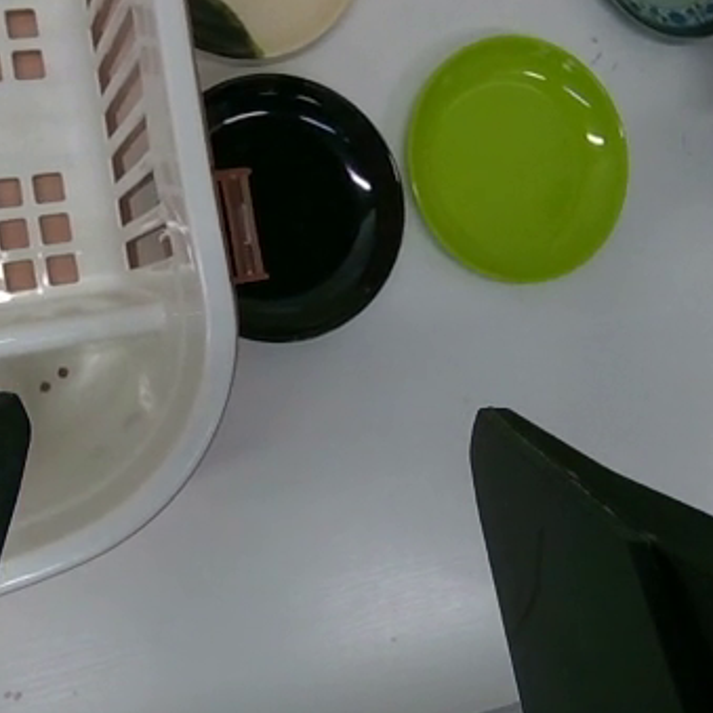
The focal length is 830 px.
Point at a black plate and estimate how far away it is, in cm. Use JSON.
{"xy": [327, 188], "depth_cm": 47.5}
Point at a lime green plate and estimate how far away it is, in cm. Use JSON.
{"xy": [518, 146], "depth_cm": 51.3}
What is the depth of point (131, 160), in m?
0.388
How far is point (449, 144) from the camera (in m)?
0.501
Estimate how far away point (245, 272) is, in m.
0.330
